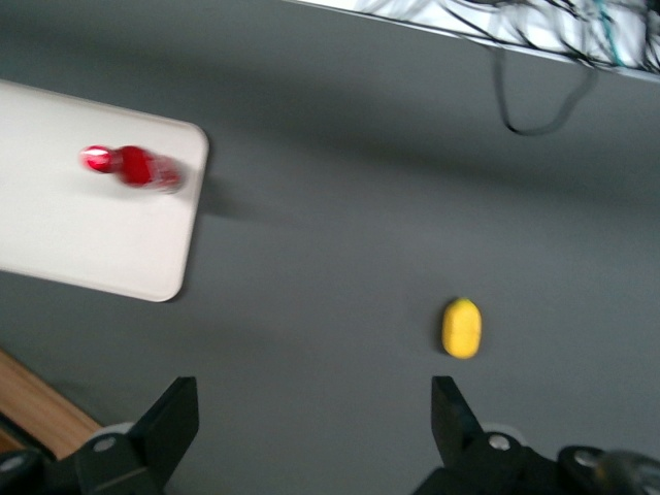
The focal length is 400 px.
required jaw opening for the red coke bottle	44 mm
